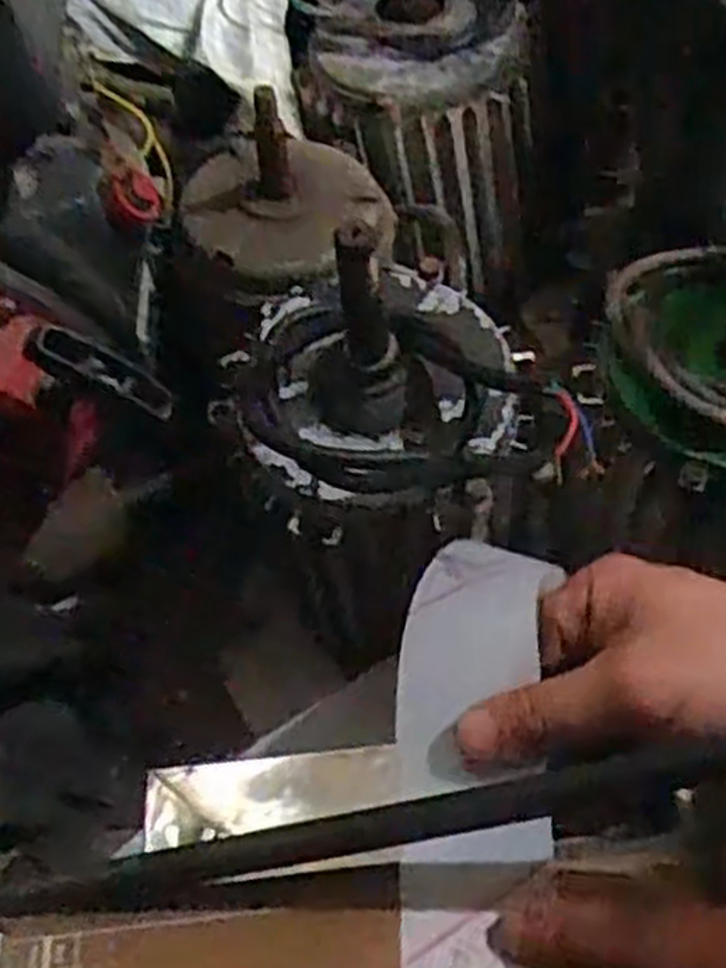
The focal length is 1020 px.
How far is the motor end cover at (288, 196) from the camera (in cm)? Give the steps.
Endpoints: (231, 147), (387, 265)
Actual size ≈ 10.7 cm
Size in pixels = sqrt((387 - 231)^2 + (265 - 147)^2) = 196 px
Depth = focal length * actual size / size in pixels = 1020 * 10.7 / 196 = 55.7 cm
